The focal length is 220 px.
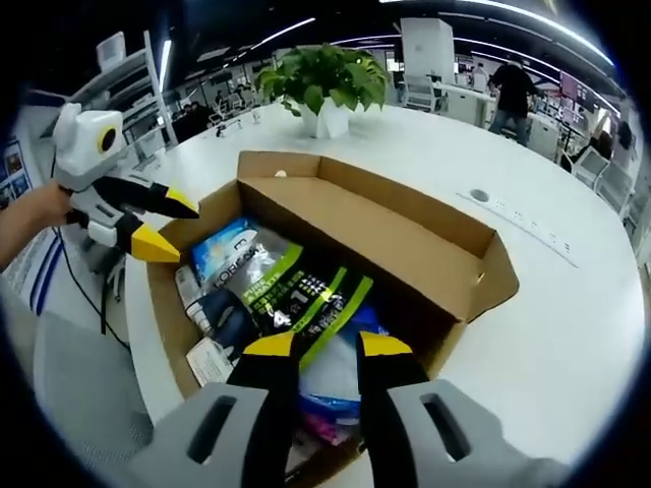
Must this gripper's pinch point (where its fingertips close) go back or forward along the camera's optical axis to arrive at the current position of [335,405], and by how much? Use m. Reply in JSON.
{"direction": "back", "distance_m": 0.026}

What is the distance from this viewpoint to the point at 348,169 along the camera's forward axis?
321 mm

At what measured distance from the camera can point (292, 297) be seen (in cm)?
16.5

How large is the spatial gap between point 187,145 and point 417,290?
1388 mm

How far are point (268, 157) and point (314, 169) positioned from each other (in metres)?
0.096

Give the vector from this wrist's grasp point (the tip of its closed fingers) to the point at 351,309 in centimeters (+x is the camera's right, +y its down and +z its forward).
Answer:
(0.6, -0.8, 1.2)

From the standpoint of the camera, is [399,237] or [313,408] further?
[399,237]

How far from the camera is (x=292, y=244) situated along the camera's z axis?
21.0 centimetres

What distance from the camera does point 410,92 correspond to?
2.423 metres

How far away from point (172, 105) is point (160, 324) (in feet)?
23.291

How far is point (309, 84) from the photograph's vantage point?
1.396 ft

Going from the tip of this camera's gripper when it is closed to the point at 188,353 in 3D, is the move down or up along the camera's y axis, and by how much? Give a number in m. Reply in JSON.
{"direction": "down", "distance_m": 0.039}

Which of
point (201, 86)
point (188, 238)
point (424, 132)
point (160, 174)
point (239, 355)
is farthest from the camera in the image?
point (201, 86)

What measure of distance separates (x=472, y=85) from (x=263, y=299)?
564.9 cm

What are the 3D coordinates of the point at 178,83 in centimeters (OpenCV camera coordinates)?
(-427.6, -453.1, 381.4)

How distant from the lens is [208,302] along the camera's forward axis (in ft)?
0.621

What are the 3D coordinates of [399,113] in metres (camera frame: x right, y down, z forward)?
(0.309, -0.535, 0.754)

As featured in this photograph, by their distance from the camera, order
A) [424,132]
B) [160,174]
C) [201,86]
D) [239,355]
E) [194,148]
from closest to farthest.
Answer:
[239,355] < [424,132] < [160,174] < [194,148] < [201,86]

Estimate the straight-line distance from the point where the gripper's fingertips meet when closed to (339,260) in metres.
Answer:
0.056

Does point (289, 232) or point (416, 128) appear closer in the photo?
point (289, 232)

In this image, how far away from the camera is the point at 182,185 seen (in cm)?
53.7

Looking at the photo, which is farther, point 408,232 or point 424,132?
point 424,132

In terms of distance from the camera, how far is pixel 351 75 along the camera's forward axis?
16.35 inches

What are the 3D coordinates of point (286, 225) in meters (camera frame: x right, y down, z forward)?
(-0.040, -0.015, 0.212)

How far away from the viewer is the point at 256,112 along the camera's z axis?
3.046ft

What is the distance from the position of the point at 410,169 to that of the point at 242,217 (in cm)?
33.1

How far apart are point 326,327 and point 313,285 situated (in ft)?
0.128
